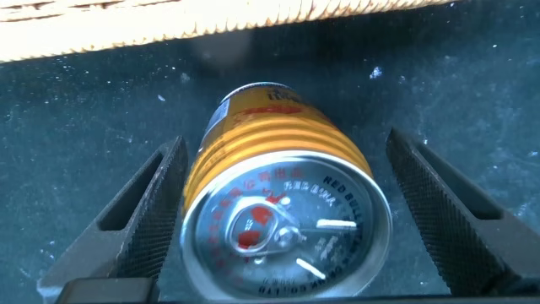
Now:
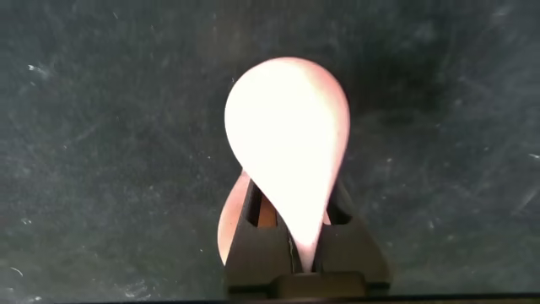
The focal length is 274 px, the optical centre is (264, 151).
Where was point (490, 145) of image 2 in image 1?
[394, 277]
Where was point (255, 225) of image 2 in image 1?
on the gripper
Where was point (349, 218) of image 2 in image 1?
on the gripper
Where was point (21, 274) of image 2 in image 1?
out of view
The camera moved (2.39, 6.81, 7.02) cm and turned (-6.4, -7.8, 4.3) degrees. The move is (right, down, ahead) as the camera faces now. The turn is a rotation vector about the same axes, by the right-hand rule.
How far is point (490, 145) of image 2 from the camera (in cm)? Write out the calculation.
Match in image 1: (394, 277)
Lens distortion: small
Without the rotation = (394, 277) rotated by (6.4, 7.8, -4.3) degrees = (445, 238)
Disparity in y = 238 - 145 = 93 px
Pixels from centre = 238 - 151 = 87 px
Depth = (focal length · move down - pixels from centre · move ahead) / disparity = (274 · 6.81 - 87 · 7.02) / 93 = (1865.94 - 610.74) / 93 = 1255.2 / 93 = 13.5 cm
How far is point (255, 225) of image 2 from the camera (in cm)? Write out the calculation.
Match in image 1: it moves with the camera, so can't triangulate
Depth by eye ≈ 7.8 cm
